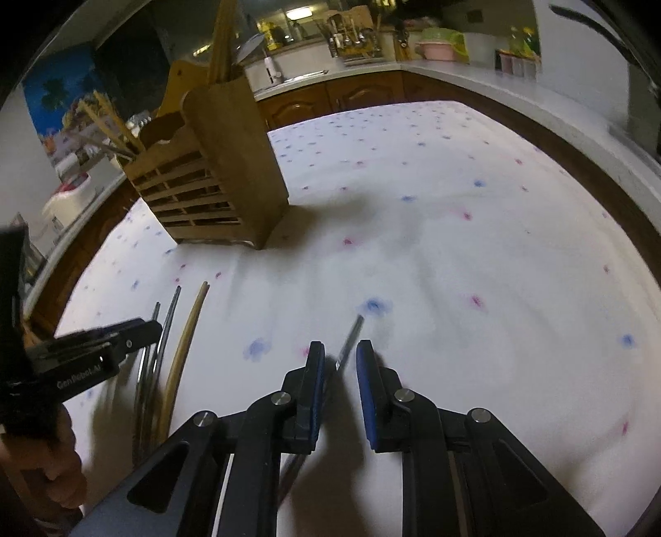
Which has more distance from the camera: the wooden chopstick at (190, 326) or the kitchen counter at (351, 70)? Answer: kitchen counter
how about the spot at (240, 173), is it farther than 20 cm from the camera Answer: No.
Camera-to-white tablecloth at (455, 248) range, in centimetres? Just the number. Answer: 15.1
Tell me the distance between the camera and the spot at (381, 115). I need it in centimetres. Just the number. Answer: 36.7
how far is it the white tablecloth at (455, 248) to the kitchen counter at (351, 70)
I need it in centimetres. Just the number. Answer: 114.1
I'm wondering how far the wooden chopstick at (190, 326) is from the slatted wooden utensil holder at (215, 174). I need it in centimetres. Just the number. Answer: 11.1
Relative to the camera, is the slatted wooden utensil holder at (215, 174) farther off than the spot at (191, 430)? Answer: Yes.
Is the spot at (522, 222) in front of the spot at (482, 375), as seen from the camera? Answer: No.
